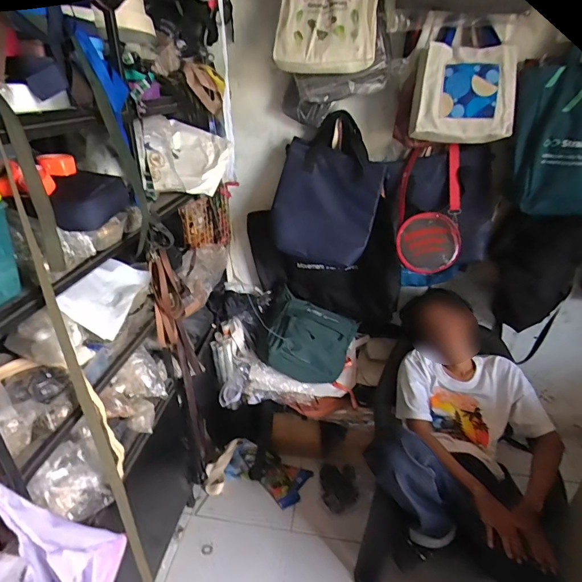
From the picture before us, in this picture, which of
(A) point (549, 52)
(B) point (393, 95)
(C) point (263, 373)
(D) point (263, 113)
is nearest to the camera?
(A) point (549, 52)

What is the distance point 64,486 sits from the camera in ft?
2.65

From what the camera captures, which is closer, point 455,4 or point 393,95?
point 455,4

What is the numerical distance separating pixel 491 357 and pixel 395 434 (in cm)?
67.5

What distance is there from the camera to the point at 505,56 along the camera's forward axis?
1.05 m

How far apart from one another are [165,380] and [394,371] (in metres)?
0.89

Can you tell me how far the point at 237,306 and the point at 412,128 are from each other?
2.895ft

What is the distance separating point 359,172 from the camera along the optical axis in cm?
131.8

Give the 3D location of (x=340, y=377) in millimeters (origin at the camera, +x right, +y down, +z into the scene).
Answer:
(201, 348, 1599)

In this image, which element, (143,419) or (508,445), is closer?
(143,419)

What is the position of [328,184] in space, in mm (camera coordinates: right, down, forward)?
(126, -354, 1321)

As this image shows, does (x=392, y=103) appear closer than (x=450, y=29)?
No

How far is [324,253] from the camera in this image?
1442mm

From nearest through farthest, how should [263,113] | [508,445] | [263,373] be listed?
[263,113], [263,373], [508,445]

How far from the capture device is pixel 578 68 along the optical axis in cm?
98.4

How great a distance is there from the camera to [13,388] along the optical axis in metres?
0.74

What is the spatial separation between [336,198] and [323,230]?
0.388 ft

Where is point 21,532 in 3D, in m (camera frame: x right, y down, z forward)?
(-0.457, 0.410, 0.673)

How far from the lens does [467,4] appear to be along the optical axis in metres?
1.02

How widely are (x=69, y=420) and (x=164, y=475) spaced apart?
88.5 cm

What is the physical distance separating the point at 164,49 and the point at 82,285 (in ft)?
2.14

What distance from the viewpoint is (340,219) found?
1.34m

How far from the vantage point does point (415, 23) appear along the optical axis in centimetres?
109.6
